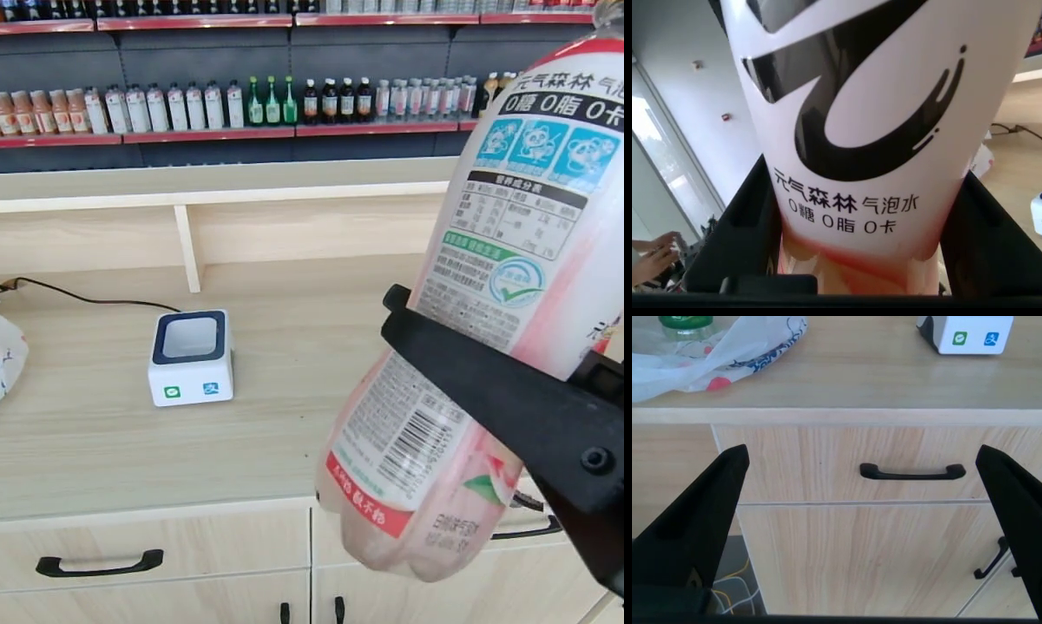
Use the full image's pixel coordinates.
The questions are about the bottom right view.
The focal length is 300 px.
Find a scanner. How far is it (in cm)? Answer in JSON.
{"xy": [966, 319], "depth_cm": 38.8}
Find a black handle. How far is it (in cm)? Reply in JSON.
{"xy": [911, 476], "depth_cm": 35.8}
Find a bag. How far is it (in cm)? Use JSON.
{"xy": [672, 360], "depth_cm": 29.8}
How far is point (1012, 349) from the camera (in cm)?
45.1
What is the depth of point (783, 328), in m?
0.373
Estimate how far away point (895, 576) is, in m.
0.569
